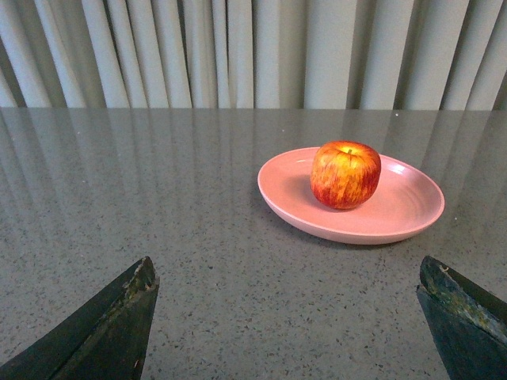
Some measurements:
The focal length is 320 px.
How far is the plate at (x=405, y=205) beyond where the jaws currently end, along the gripper axis?
21.6 centimetres
Please report the distance between the fingertips and the apple at (x=345, y=166).
22.0 centimetres
how much left or right till im lined up with the plate at (x=405, y=205)
right by 15.9 centimetres
